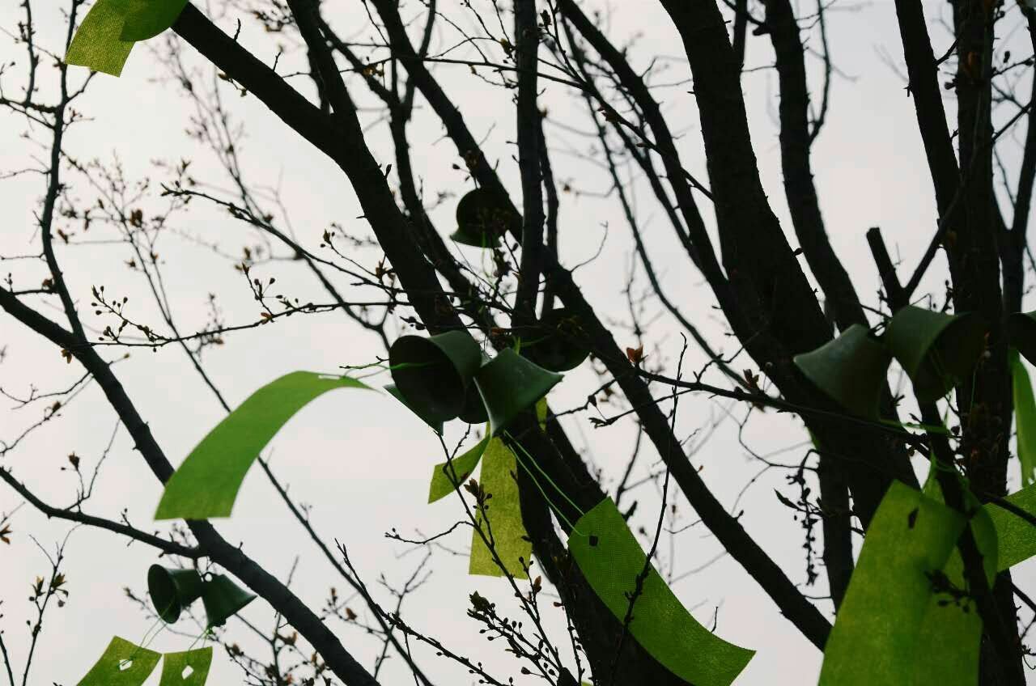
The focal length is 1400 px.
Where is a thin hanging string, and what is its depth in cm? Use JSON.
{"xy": [545, 494], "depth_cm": 117.7}
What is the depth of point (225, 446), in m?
0.907
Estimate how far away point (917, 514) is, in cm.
89.7
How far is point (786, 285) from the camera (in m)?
1.237
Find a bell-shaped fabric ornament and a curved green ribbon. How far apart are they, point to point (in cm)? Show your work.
Bell-shaped fabric ornament: at (935, 349), depth ~ 88.6 cm
Curved green ribbon: at (239, 446), depth ~ 90.7 cm
Difference across the image ~ 45.0 cm
Depth difference = 90.7 - 88.6 = 2.1 cm
Straight-line distance = sqrt(difference across the image**2 + depth difference**2) = sqrt(45.0**2 + 2.1**2) = 45.0 cm
